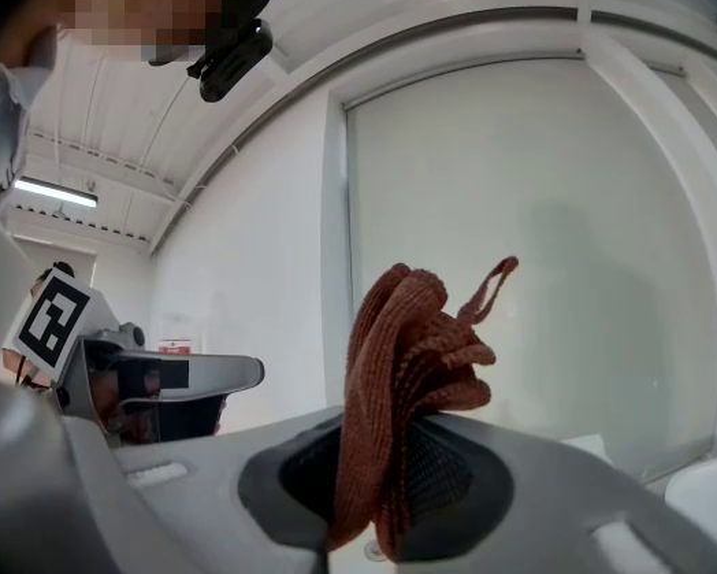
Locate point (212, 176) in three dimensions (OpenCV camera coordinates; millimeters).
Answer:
(-1602, -1241, 1919)

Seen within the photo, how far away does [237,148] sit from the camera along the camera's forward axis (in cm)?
161.5

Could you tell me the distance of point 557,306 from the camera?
0.474m

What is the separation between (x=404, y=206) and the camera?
82.1 centimetres

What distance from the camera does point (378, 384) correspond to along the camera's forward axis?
8.0 cm

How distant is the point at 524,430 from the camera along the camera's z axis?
0.433 meters

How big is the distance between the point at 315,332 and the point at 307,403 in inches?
10.44

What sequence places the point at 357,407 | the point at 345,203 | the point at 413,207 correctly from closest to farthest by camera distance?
the point at 357,407
the point at 413,207
the point at 345,203

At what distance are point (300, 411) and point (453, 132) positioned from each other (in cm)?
134.1

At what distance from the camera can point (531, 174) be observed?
1.907 ft

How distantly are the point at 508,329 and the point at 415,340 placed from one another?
63.0cm

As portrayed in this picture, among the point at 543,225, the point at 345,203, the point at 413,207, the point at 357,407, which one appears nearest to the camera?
the point at 357,407

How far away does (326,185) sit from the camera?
2.928 feet

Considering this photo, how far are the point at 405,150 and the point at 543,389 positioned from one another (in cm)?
110.6

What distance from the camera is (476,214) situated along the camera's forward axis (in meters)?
0.664

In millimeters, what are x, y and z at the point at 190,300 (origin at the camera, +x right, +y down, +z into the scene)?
(-1432, 90, 1514)

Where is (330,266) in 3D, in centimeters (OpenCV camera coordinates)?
(-11.0, -8.1, 81.4)

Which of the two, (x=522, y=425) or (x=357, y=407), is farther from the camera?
(x=522, y=425)

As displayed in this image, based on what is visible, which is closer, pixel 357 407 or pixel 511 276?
pixel 357 407

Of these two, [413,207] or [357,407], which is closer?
[357,407]

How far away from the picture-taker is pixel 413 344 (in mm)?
92

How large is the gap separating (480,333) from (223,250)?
5.000 ft

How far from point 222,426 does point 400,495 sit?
144.1 centimetres
